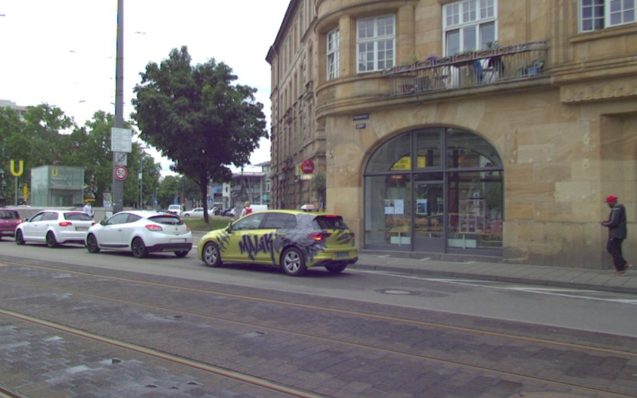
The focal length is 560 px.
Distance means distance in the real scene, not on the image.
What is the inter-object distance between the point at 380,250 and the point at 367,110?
4251mm

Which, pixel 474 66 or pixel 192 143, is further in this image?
pixel 192 143

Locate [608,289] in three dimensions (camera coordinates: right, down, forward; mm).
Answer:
(5574, 1709, 11722)

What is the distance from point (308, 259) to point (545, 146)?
7.10 m

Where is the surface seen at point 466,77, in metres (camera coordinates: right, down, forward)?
(4.16, -3.40, 16.57)

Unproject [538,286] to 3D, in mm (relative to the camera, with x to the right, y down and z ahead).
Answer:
(4298, 1681, 11759)

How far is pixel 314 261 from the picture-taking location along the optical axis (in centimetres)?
1181

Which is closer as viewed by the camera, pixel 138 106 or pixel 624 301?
pixel 624 301

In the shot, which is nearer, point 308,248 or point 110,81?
point 308,248

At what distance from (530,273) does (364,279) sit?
12.8ft

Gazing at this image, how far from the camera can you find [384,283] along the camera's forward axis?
37.3 feet

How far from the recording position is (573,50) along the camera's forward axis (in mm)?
14243

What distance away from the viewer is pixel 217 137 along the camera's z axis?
115 ft

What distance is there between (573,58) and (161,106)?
23739mm

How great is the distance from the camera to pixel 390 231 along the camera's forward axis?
58.2ft

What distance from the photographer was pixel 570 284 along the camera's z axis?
39.7ft

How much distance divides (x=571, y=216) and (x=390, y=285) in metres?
6.02

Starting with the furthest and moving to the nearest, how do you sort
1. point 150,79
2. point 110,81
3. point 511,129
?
1. point 150,79
2. point 110,81
3. point 511,129

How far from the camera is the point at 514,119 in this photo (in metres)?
15.3

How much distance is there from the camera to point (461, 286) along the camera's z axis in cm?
1142

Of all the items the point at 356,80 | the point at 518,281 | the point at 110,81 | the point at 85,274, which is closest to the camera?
the point at 85,274

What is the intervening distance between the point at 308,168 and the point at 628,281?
69.0ft

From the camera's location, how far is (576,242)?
47.3 feet
